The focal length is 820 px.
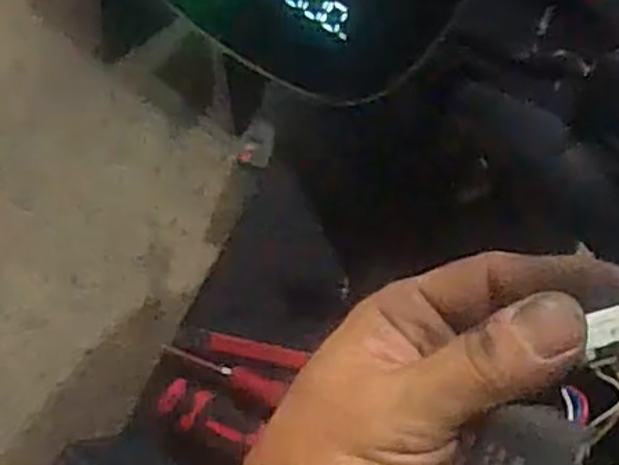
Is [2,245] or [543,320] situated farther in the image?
[2,245]

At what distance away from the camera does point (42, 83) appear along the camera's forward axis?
1.439m

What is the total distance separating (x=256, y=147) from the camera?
3.857 feet

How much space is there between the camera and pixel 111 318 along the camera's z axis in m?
1.335

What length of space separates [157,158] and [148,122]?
0.066m

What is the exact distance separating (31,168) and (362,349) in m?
1.235

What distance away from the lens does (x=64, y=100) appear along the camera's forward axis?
4.651 ft

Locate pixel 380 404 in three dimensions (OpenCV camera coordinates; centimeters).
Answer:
(1.8, 4.5, 20.9)

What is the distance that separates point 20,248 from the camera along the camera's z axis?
1360 mm

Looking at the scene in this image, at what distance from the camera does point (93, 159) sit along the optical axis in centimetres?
136.4

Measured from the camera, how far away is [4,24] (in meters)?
1.506

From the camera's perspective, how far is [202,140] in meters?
1.332

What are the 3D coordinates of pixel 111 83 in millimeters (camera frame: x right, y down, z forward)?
(-323, -242, 1415)

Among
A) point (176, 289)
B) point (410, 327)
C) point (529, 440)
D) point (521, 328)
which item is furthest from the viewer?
point (176, 289)

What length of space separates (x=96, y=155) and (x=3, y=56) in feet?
0.883

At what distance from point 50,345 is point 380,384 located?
1.220 meters

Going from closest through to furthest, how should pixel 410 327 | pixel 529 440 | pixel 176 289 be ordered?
pixel 529 440 < pixel 410 327 < pixel 176 289

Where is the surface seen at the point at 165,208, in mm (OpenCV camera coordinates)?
(-225, -36, 1332)

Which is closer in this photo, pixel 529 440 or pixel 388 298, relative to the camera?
pixel 529 440

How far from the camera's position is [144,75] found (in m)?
1.403

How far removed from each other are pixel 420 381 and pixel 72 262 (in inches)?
47.38

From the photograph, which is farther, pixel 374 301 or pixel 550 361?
pixel 374 301
